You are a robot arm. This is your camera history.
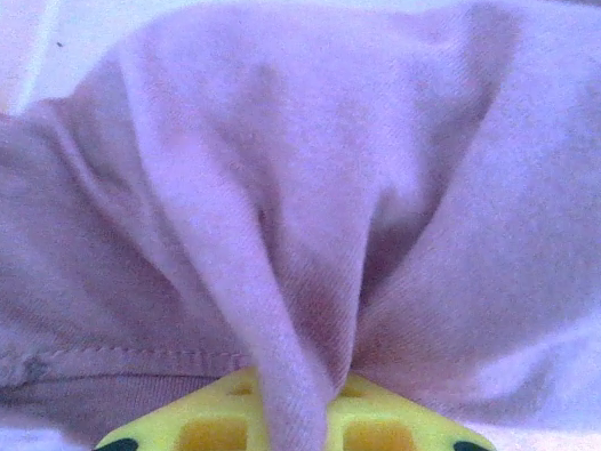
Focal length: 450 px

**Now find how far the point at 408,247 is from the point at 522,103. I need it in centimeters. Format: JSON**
{"result_cm": 3.4}

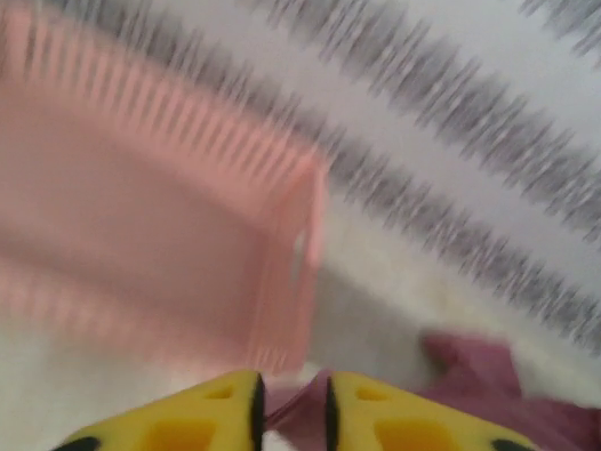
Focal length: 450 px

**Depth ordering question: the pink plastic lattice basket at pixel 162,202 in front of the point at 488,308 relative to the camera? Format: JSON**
{"result": true}

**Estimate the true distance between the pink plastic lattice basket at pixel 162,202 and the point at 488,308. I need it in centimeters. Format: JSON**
{"result_cm": 44.8}

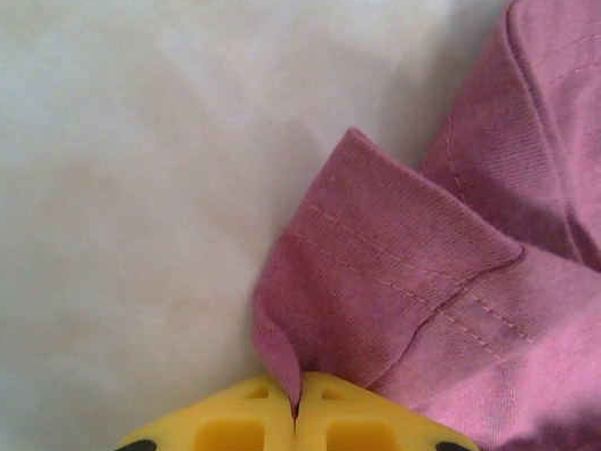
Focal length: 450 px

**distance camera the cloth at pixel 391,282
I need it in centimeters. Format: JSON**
{"result_cm": 7.8}

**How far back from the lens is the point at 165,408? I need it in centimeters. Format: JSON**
{"result_cm": 8.4}

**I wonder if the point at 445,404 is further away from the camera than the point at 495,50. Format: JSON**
{"result": true}

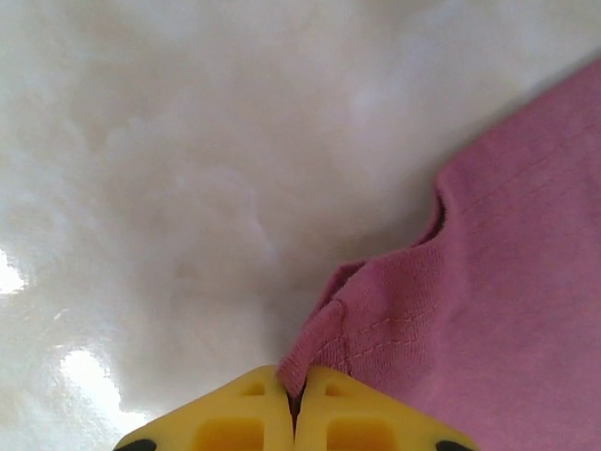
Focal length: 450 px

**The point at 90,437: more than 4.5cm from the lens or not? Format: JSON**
{"result": true}

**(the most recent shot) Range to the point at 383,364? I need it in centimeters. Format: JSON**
{"result_cm": 11.0}

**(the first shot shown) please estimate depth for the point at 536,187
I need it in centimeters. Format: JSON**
{"result_cm": 8.4}

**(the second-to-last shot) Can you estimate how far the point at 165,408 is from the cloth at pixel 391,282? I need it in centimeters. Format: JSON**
{"result_cm": 4.9}

